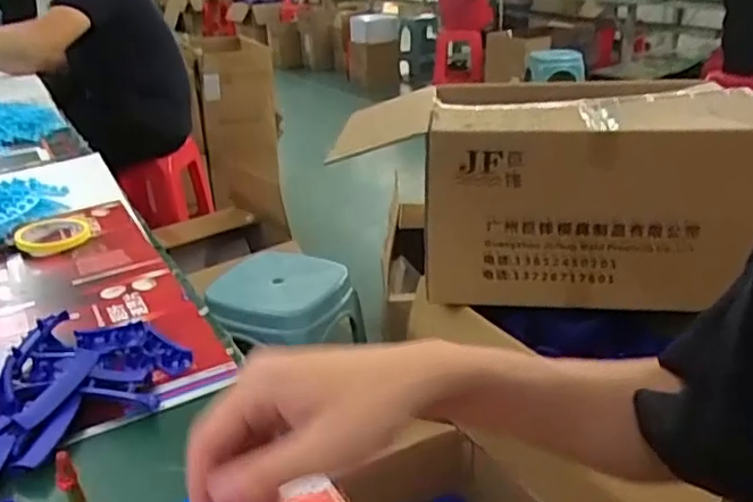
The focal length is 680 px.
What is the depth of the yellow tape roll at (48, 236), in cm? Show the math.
Opposite edges: (13, 245), (92, 225)
Physical size ≈ 11.4 cm
Size in the image = √((92 − 13)² + (245 − 225)²) = 81 px
Distance = focal length × physical size ÷ size in the image = 680 × 11.4 ÷ 81 = 95.7 cm
